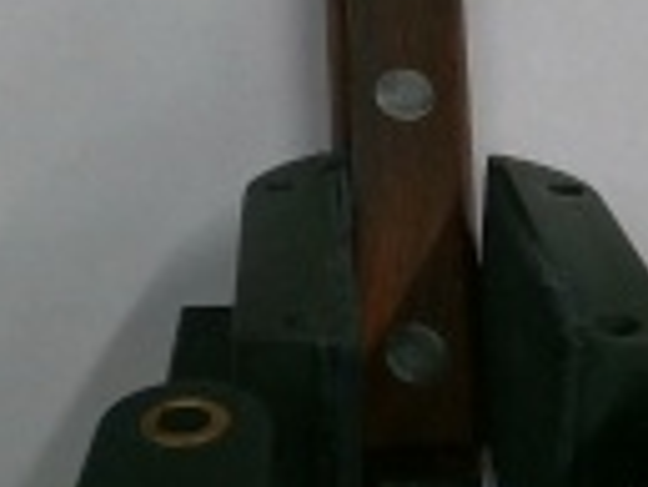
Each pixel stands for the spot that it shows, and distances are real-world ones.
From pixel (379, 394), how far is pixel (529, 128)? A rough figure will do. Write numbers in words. Two inches.
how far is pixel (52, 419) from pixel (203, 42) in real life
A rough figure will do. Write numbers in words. Two inches.
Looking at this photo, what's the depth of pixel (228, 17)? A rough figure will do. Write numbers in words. Five inches.
